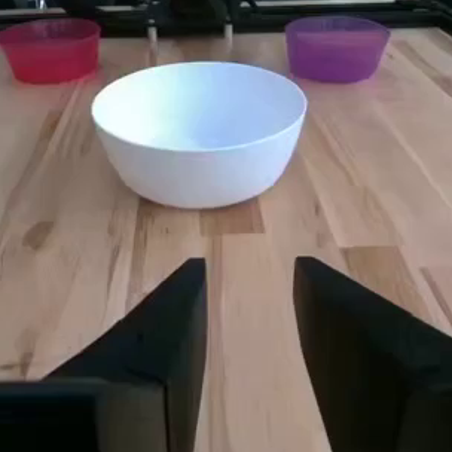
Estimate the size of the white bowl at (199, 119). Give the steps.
Physical size: about 13.7 cm
Edge pixels: (98, 135), (298, 135)
Size in the image = 298 - 98 = 200 px
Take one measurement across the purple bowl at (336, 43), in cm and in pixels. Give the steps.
Physical size: about 10.5 cm
Edge pixels: (287, 49), (384, 49)
Size in the image = 384 - 287 = 97 px
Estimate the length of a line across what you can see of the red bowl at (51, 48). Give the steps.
Physical size: about 10.3 cm
Edge pixels: (3, 51), (97, 51)
Size in the image = 97 - 3 = 94 px
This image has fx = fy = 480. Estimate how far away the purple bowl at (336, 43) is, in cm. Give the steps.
Depth = focal length * physical size / size in the image = 480 * 10.5 / 97 = 52.0 cm
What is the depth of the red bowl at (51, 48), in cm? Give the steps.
Depth = focal length * physical size / size in the image = 480 * 10.3 / 94 = 52.6 cm
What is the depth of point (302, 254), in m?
0.310
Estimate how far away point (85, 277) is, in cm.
29.8
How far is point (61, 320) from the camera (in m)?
0.271
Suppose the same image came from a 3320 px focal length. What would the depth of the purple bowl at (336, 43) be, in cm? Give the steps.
Depth = focal length * physical size / size in the image = 3320 * 10.5 / 97 = 359.4 cm
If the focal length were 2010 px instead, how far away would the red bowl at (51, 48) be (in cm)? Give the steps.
Depth = focal length * physical size / size in the image = 2010 * 10.3 / 94 = 220.2 cm
